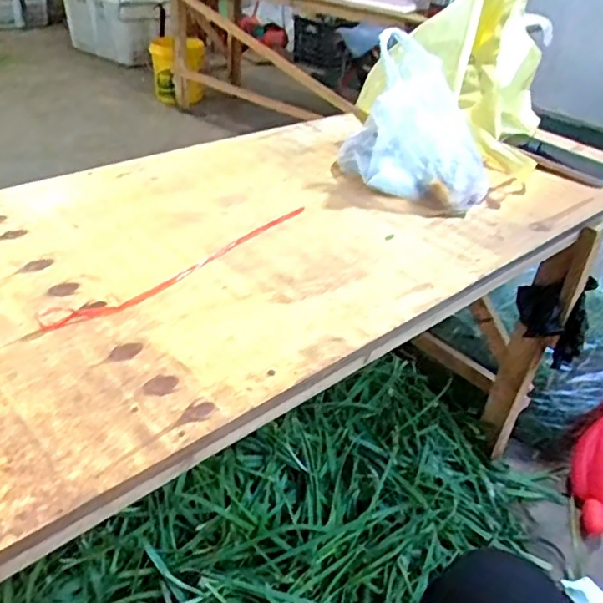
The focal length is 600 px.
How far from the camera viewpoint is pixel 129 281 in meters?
0.56

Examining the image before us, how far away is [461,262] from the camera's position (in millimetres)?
632

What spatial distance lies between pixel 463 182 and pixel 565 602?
2.316 ft

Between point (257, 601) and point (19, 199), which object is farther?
point (257, 601)

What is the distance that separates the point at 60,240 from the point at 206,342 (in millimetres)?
225

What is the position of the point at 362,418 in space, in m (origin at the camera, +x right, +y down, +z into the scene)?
(0.108, 0.209, 1.070)

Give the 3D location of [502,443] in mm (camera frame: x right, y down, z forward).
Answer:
(390, 275, 1166)

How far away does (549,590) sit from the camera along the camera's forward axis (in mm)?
970

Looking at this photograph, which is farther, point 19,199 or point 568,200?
point 568,200

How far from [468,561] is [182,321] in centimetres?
73.6

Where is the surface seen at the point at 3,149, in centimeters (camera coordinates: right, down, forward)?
(-101.2, -51.8, 204.0)

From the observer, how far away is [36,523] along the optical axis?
13.87 inches

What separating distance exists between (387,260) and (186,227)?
0.745ft

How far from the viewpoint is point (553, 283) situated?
3.041 feet

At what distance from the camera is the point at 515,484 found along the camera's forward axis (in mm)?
1151

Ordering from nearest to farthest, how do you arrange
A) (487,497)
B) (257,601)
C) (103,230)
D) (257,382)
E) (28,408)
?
(28,408), (257,382), (103,230), (257,601), (487,497)

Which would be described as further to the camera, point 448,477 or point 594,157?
point 448,477

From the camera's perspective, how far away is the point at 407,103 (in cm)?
73.7

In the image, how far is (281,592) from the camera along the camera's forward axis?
874 millimetres

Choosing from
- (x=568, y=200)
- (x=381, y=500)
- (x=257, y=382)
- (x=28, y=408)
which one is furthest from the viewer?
(x=381, y=500)

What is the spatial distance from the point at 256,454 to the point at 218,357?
49.8 centimetres

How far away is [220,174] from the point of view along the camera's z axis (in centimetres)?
78.1

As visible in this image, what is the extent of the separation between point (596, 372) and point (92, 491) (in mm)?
1083
